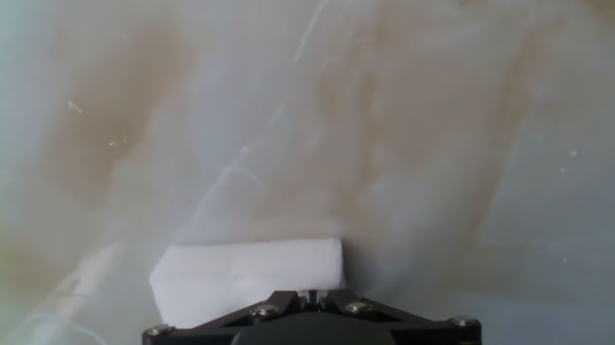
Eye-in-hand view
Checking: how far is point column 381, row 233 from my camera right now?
25.4cm

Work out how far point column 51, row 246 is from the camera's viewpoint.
28.8cm

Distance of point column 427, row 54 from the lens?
21.3cm

